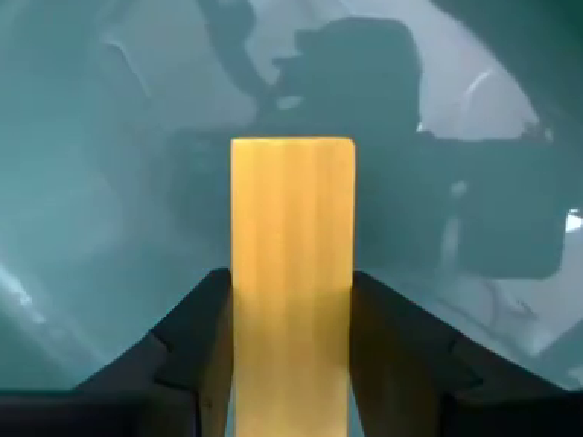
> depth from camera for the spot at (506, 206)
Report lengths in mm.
126
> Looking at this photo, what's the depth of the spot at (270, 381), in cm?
9.9
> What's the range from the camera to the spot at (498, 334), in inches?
5.3
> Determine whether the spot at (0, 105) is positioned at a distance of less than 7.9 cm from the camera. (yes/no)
no
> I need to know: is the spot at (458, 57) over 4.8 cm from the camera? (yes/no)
yes
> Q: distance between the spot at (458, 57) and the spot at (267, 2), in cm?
4.7
